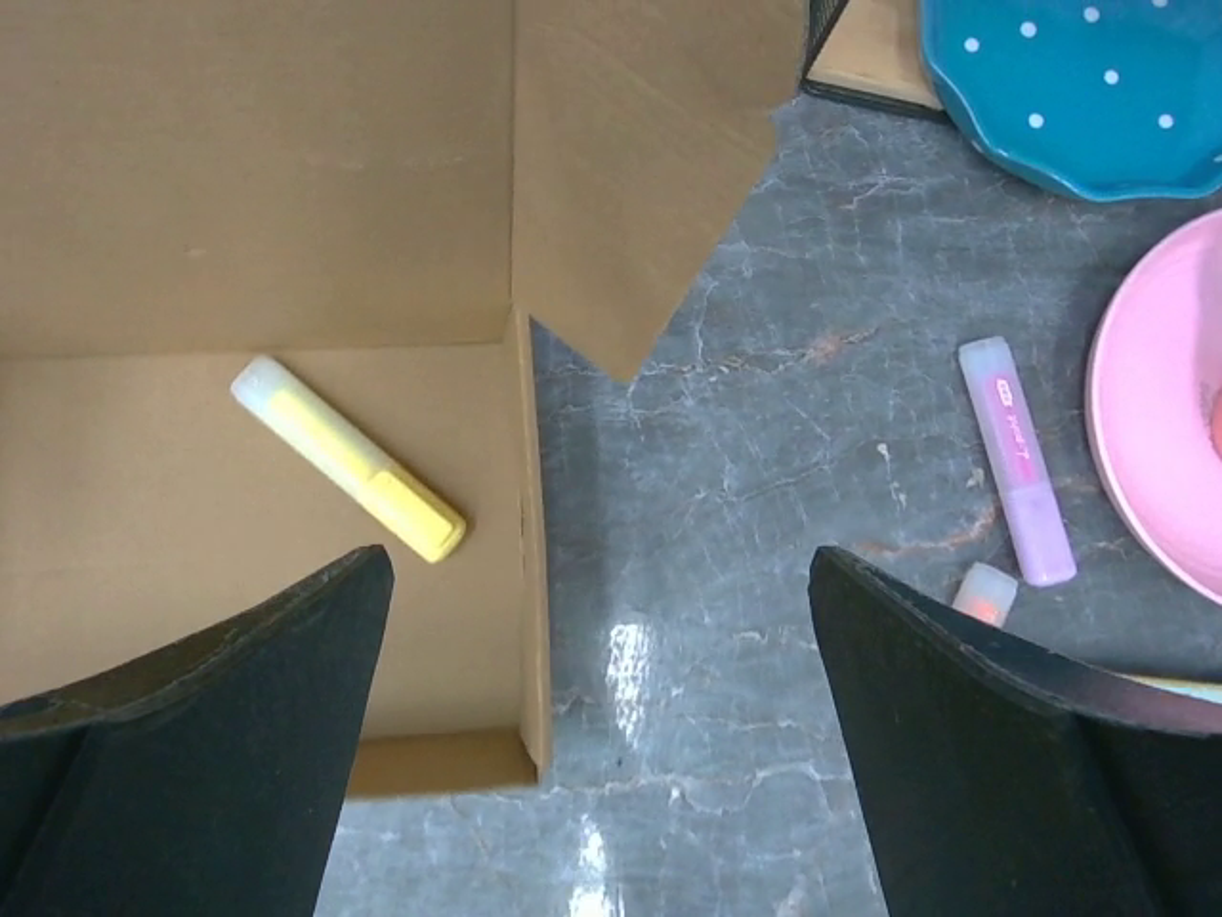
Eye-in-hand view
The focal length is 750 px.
The estimated width of the pink marker is 23 mm.
Going straight from the pink marker at (1016, 459) to the cardboard at (346, 190) covers 305 mm.
Physically, the pink marker is about 116 mm in length.
The depth at the cardboard at (346, 190) is 206 mm.
